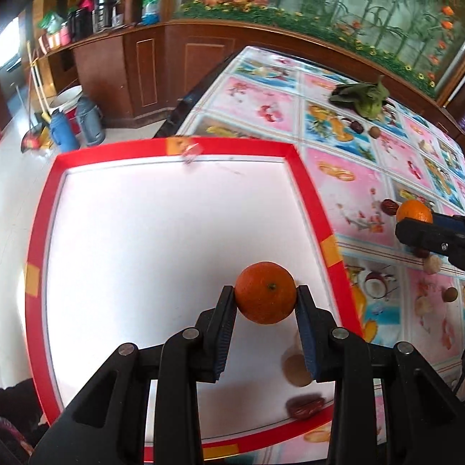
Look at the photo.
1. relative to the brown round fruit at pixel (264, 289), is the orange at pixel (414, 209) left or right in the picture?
right
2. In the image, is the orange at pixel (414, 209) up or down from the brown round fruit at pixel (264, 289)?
up
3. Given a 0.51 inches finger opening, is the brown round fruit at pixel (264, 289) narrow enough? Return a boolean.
false
